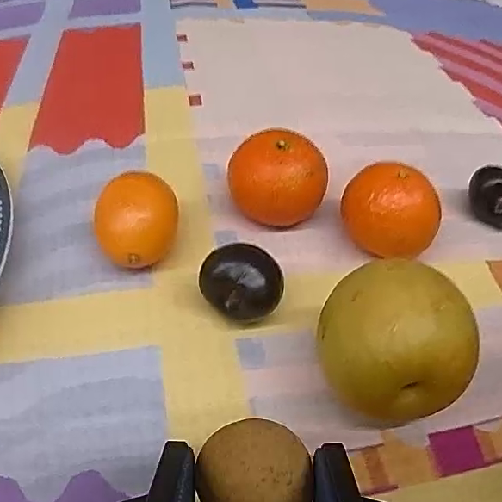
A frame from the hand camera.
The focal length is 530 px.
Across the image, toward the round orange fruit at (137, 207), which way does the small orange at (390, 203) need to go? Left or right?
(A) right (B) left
(B)
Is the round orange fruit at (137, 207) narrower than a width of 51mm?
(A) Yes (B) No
(A)
